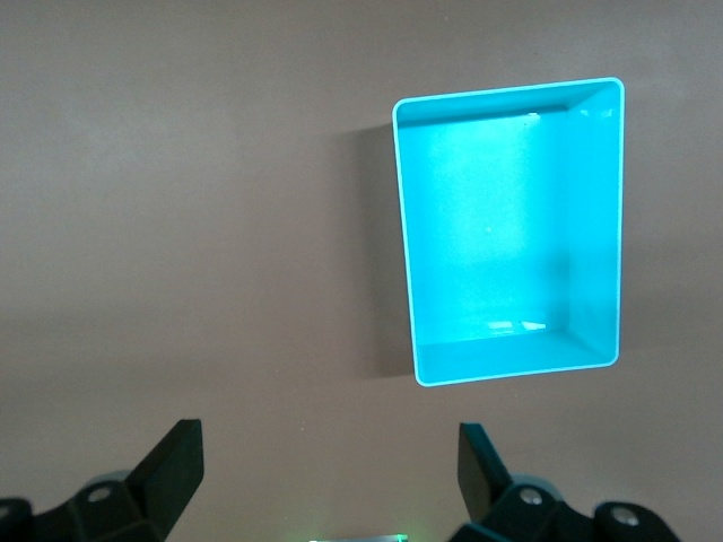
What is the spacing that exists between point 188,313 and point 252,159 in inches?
8.87

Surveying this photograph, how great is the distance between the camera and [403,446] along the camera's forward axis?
0.642 metres

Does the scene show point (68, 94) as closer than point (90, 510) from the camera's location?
No

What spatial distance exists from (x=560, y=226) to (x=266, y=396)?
0.468 metres

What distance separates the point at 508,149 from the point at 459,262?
0.158 m

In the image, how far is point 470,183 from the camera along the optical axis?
565 millimetres

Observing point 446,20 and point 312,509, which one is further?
point 312,509

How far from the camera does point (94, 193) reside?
1.832 feet

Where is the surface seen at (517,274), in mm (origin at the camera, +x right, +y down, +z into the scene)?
(208, 3, 591)

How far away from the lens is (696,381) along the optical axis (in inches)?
24.81

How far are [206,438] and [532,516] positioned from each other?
62.7cm

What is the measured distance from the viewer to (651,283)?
1.965 feet

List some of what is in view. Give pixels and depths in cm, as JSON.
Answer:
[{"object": "turquoise bin", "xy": [588, 226], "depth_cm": 53.5}]

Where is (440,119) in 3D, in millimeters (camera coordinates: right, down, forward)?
(94, -192, 545)

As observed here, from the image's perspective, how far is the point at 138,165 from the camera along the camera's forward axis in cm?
55.3

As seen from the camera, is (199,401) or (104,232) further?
(199,401)

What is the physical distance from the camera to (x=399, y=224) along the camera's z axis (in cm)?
57.5

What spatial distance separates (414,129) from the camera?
21.65 inches
